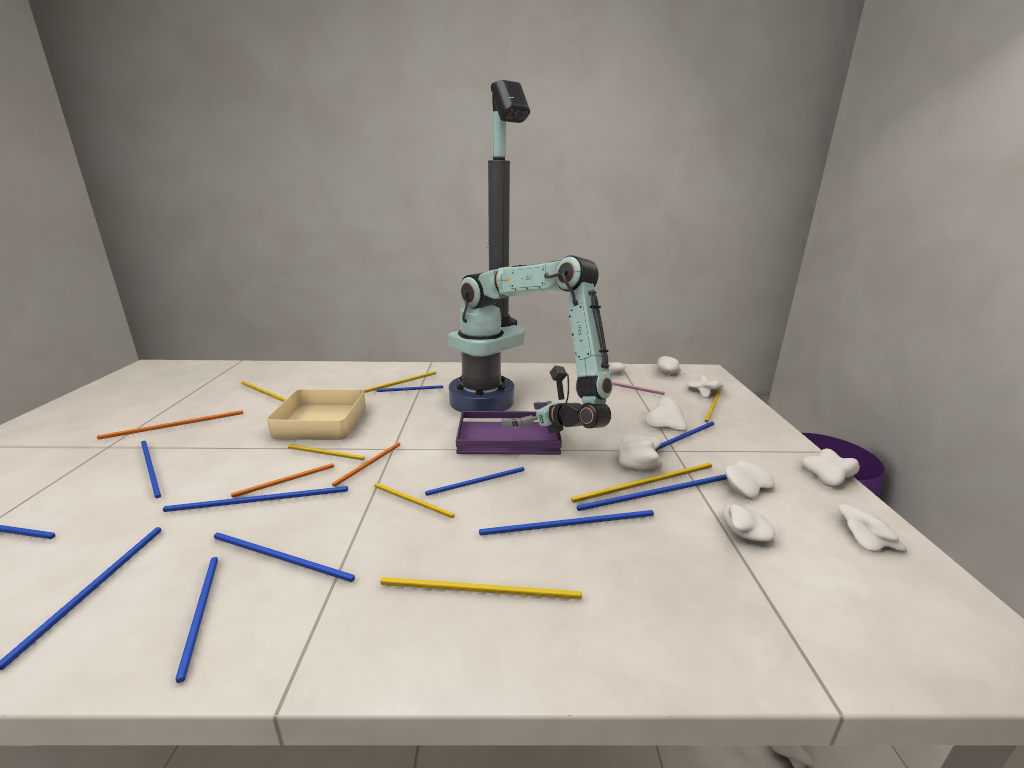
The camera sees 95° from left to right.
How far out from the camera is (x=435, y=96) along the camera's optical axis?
2.553 m

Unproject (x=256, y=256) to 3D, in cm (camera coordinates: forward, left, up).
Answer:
(286.7, 155.0, 77.4)

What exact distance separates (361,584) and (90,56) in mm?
3353

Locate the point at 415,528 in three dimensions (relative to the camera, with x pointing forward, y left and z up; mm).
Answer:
(772, 158, -236)

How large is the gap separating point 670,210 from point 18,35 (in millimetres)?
3185

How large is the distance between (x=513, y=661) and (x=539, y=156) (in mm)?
2661

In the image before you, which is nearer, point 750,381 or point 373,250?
point 373,250

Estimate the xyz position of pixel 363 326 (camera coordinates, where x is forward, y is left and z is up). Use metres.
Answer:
(3.039, 0.955, 0.370)

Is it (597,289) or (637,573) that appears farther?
(597,289)

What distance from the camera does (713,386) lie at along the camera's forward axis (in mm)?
1263

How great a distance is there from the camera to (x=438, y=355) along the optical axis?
3.117m

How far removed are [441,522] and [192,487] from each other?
47.9 cm

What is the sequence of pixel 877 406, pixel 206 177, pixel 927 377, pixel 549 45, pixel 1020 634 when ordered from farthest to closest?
1. pixel 206 177
2. pixel 549 45
3. pixel 877 406
4. pixel 927 377
5. pixel 1020 634

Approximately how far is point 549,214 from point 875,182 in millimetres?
1559

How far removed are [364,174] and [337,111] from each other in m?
0.333

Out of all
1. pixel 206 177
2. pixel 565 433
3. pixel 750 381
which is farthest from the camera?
pixel 750 381

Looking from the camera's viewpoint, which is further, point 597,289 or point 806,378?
point 597,289

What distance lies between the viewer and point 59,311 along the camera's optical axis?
223.1 centimetres

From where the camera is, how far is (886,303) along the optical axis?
203.9cm

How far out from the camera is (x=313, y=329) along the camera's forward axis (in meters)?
3.044

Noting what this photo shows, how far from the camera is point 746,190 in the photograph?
2744 mm

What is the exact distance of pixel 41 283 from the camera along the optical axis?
2144mm

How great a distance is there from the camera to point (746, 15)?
7.957ft
